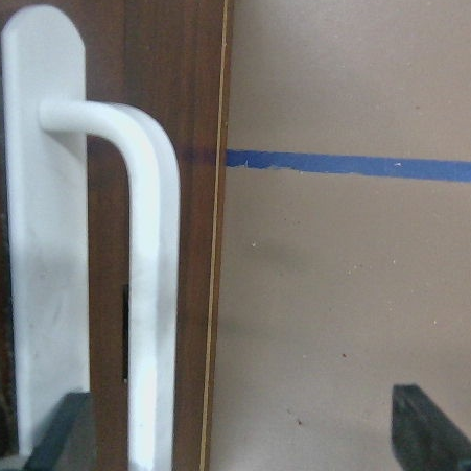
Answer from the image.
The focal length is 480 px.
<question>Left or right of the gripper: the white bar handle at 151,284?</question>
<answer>It's left for the white bar handle at 151,284.</answer>
